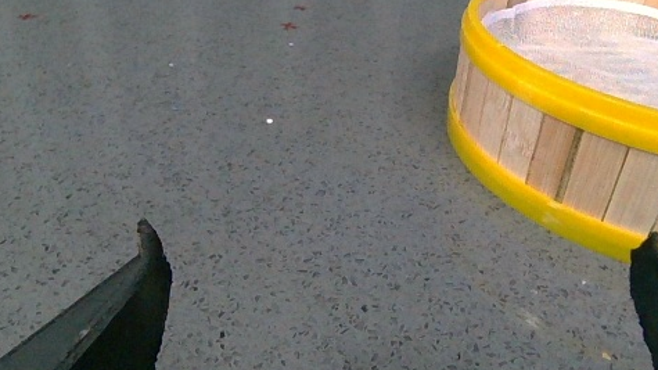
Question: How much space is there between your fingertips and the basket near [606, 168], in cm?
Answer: 15.2

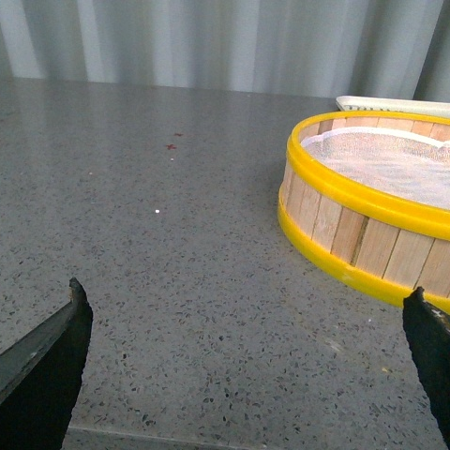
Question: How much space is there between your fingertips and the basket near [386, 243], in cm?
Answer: 15.1

